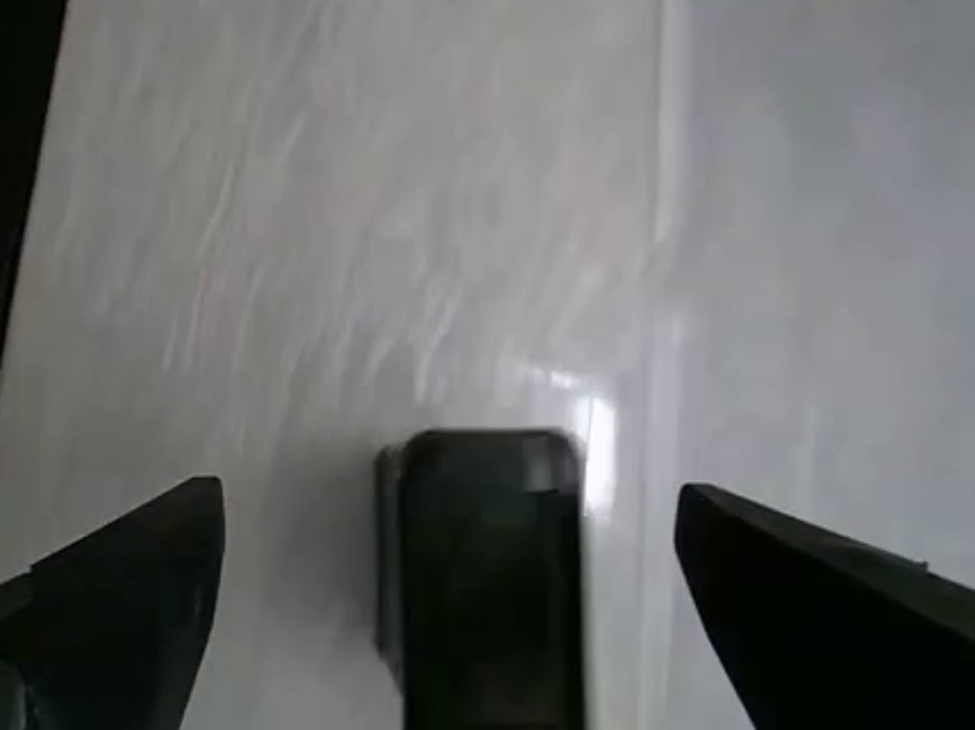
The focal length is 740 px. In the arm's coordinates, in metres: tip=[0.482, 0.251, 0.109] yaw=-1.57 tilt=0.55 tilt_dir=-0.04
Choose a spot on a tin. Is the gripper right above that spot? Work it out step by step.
Tin: at (485, 603)
Going straight down, the gripper lands at: (444, 511)
Gap right in the image ~ 0.007 m
Gap up in the image ~ -0.015 m
Image right, in the arm's axes = (cos(yaw), sin(yaw)) = (cos(-1.57), sin(-1.57)) = (0.001, -1.000)
Image up, in the arm's axes = (-sin(yaw), cos(yaw)) = (1.000, 0.001)
Move = gap right * image right + gap up * image up = 0.007 * (0.001, -1.000) + (-0.015) * (1.000, 0.001) = (-0.015, -0.007) m
New position = tip + move = (0.482, 0.251) + (-0.015, -0.007) = (0.467, 0.244) m
Distance to move = sqrt((-0.015)**2 + (-0.007)**2) = 0.017 m
Lined up (within 0.02 m)? 0.017 < 0.02, so yes
